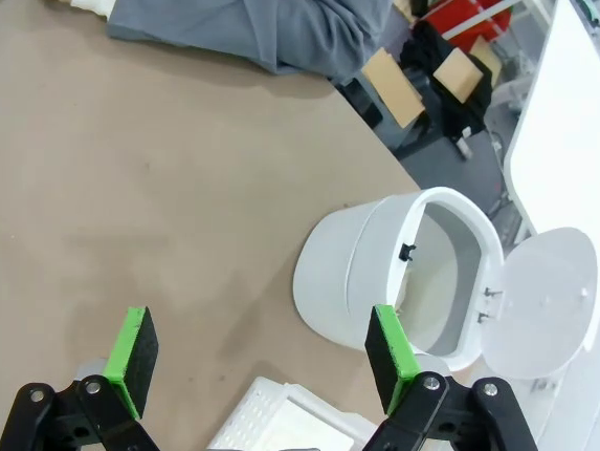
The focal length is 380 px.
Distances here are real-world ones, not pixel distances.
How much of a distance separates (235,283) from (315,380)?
0.127 metres

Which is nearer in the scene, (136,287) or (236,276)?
(136,287)

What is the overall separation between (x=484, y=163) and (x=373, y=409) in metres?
1.916

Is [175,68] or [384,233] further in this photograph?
[175,68]

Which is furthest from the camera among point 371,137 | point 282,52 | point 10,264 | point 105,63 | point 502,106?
point 502,106

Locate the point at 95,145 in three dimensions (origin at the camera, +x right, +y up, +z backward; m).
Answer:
(-0.169, 0.066, -0.279)

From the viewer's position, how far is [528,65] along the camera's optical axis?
199.8 cm

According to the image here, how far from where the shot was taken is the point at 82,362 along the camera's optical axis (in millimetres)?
256

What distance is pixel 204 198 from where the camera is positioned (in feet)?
1.052

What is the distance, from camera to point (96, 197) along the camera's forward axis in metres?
0.277

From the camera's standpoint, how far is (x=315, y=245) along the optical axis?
1.108 feet

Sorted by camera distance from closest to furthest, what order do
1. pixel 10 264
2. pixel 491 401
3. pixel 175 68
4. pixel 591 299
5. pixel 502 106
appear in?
pixel 491 401 → pixel 591 299 → pixel 10 264 → pixel 175 68 → pixel 502 106

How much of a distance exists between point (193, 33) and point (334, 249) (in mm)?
222

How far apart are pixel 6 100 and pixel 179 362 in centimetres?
27.1

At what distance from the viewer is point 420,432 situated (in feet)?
0.257

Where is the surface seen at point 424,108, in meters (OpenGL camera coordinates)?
(0.404, 0.377, -1.148)

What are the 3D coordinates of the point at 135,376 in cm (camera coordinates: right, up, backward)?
(-5.2, -4.7, -10.5)

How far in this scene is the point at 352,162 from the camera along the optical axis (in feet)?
1.314

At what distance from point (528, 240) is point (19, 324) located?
0.416 metres

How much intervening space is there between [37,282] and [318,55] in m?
0.321

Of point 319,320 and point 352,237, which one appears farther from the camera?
point 319,320

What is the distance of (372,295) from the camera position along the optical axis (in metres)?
0.248

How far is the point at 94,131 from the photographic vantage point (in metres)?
0.279
